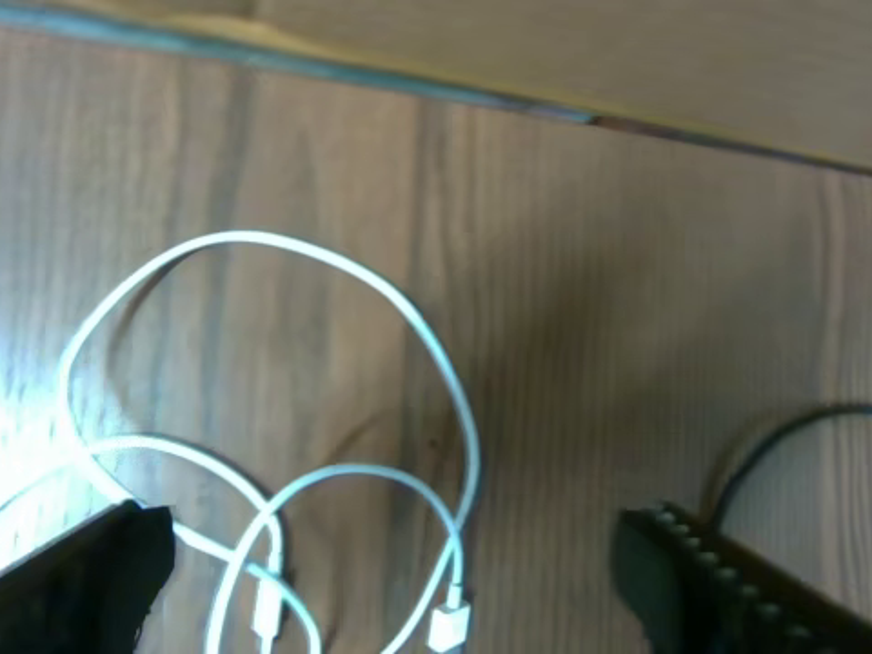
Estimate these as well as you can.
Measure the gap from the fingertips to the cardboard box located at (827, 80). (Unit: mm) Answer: 235
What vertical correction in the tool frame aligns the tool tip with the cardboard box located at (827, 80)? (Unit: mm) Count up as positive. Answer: 59
